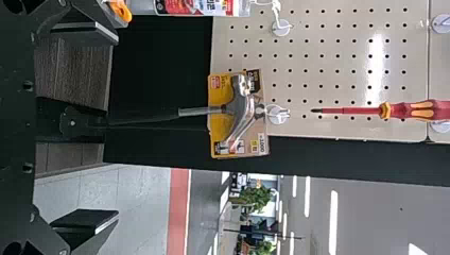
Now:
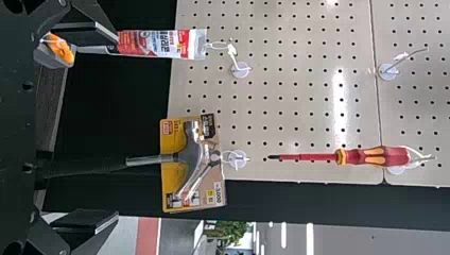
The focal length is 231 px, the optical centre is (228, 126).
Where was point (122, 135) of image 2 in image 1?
[167, 95]
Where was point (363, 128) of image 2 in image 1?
[409, 85]
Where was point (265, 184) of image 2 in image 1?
[303, 141]
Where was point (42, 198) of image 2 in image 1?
[102, 149]
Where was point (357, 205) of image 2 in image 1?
[395, 163]
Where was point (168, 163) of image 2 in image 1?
[216, 114]
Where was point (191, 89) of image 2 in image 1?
[232, 49]
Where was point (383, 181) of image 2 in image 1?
[426, 138]
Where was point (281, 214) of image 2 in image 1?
[318, 168]
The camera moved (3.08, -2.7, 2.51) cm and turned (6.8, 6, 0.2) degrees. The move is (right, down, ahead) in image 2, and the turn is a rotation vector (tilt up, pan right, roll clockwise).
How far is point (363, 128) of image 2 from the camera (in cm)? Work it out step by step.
In image 1: (409, 85)
Lens distortion: small
With the camera's turn undone = (409, 85) rotated by (-6.8, -6, -0.2) degrees = (371, 114)
Shift in y = 114 - 128 = -14 px
Pixels from centre = 114 - 126 = -12 px
Depth = (focal length * move down - pixels from centre * move ahead) / shift = (231 * (-2.7) - (-12) * 2.51) / (-14) = (-623.7 - (-30.12)) / (-14) = -593.58 / (-14) = 42.4 cm
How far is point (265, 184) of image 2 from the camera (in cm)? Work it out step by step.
In image 1: (303, 141)
Lens distortion: small
With the camera's turn undone = (303, 141) rotated by (-6.8, -6, -0.2) degrees = (278, 168)
Shift in y = 168 - 184 = -16 px
Pixels from centre = 168 - 126 = 42 px
Depth = (focal length * move down - pixels from centre * move ahead) / shift = (231 * (-2.7) - 42 * 2.51) / (-16) = (-623.7 - 105.42) / (-16) = -729.12 / (-16) = 45.6 cm
